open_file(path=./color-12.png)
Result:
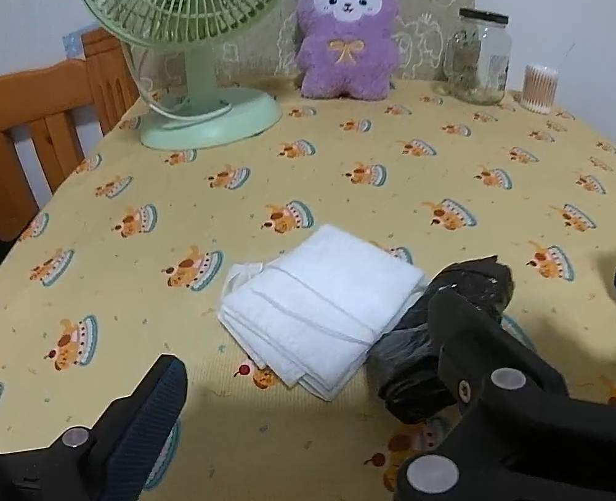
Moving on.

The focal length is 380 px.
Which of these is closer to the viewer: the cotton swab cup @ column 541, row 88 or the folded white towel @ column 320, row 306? The folded white towel.
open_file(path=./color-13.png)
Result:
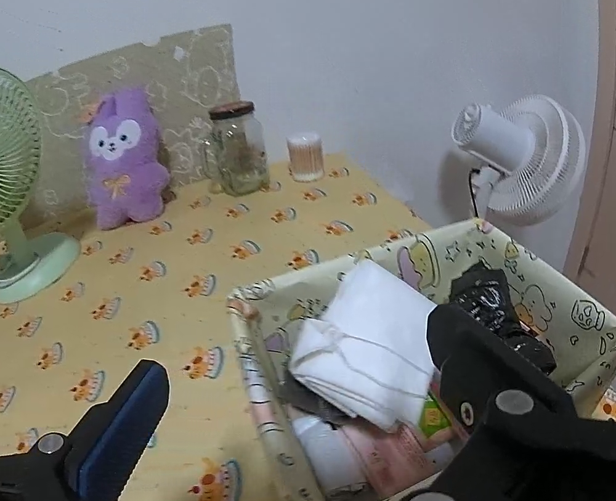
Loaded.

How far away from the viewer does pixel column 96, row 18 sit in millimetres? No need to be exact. Around 475mm.
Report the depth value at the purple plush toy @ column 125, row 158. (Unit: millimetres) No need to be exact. Around 522mm.
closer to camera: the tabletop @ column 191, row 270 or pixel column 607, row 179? The tabletop @ column 191, row 270.
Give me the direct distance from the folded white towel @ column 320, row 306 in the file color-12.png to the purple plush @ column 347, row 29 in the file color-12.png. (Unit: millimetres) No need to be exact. Around 403mm.
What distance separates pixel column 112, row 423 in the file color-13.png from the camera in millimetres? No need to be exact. Around 75mm.
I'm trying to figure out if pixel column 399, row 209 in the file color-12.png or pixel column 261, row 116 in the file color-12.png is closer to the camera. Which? Pixel column 399, row 209 in the file color-12.png.
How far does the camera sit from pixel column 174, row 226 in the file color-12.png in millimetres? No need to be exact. Around 263mm.
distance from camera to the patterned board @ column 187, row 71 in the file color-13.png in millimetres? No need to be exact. Around 580mm.
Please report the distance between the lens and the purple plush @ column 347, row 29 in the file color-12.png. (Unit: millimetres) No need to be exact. Around 424mm.
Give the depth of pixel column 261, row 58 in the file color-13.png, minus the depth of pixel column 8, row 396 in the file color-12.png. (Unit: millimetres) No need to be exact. 461mm.
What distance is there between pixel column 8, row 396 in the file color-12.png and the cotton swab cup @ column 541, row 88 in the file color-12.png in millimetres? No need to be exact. Around 679mm.
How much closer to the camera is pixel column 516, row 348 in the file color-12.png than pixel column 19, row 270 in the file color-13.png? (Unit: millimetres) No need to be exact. 365mm.
